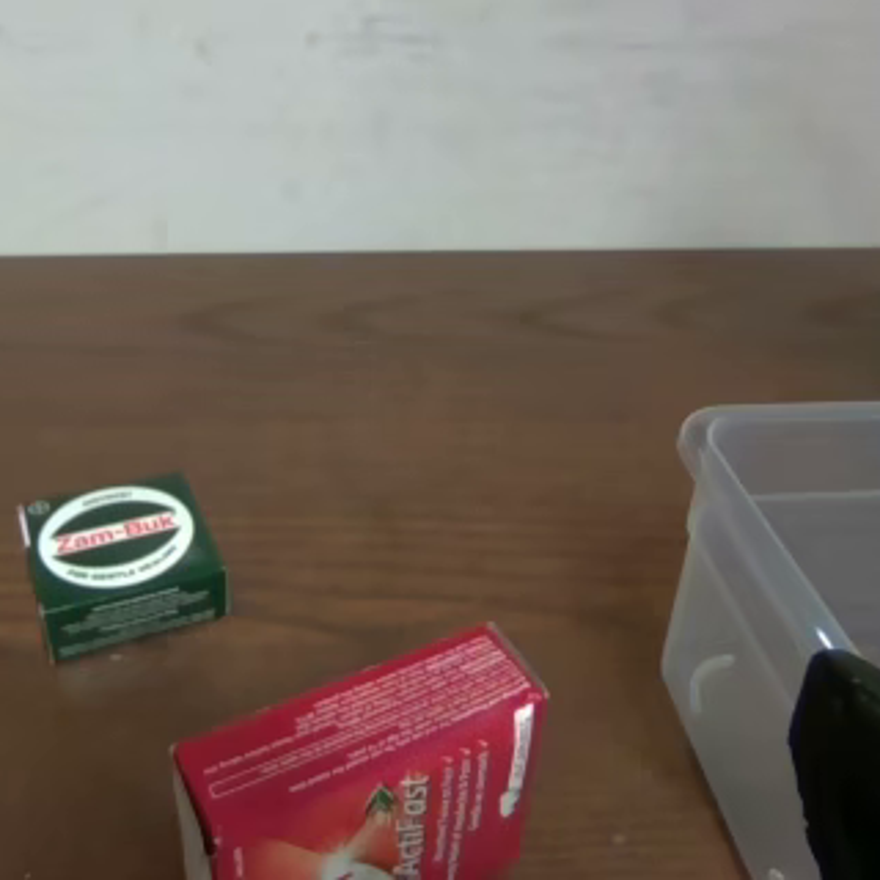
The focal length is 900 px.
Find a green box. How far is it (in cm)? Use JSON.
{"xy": [127, 567], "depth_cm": 31.3}
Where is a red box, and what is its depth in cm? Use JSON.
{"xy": [364, 782], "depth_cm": 19.6}
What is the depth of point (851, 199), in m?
0.628
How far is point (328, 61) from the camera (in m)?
0.554
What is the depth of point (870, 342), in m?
0.529
